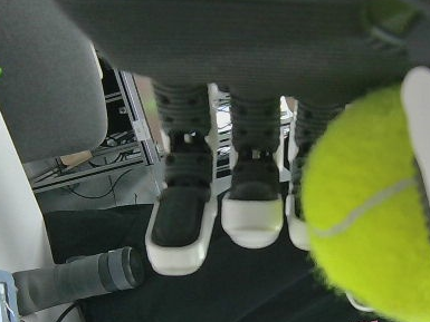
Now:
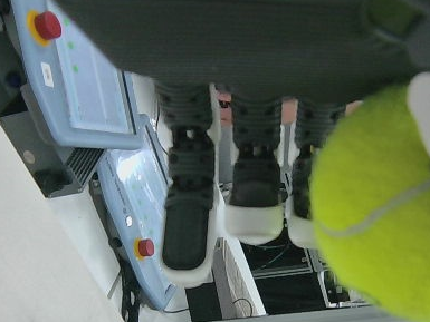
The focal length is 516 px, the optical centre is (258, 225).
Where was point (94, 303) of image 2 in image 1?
out of view
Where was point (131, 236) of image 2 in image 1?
out of view
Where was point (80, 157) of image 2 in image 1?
out of view
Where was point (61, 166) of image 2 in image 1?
out of view
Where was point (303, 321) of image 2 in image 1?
out of view
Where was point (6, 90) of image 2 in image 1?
out of view
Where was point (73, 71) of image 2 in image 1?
out of view
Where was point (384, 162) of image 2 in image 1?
moved
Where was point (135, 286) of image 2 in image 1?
out of view
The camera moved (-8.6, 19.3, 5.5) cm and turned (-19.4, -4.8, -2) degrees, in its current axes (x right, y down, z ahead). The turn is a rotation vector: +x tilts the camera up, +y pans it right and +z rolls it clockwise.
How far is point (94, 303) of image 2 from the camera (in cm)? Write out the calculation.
Match in image 1: out of view, so can't triangulate
Depth ≈ 60.3 cm
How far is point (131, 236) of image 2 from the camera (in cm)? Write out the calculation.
Match in image 1: out of view, so can't triangulate
Depth ≈ 77.0 cm
